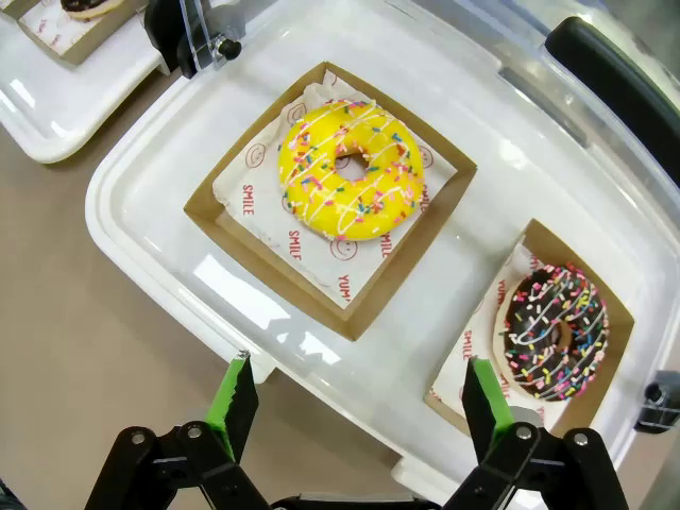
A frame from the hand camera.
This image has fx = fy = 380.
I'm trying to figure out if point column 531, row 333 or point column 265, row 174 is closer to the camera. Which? point column 531, row 333
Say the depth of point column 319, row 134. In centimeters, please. 22.7 centimetres
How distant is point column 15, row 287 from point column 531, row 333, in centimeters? 37.8 centimetres
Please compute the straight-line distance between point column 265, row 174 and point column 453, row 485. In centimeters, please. 24.3 centimetres
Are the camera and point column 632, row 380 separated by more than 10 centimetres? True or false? true
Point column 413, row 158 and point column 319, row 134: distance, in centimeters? 6.1 centimetres
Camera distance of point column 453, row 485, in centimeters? 21.7 centimetres
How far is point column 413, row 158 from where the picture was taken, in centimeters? 23.3 centimetres
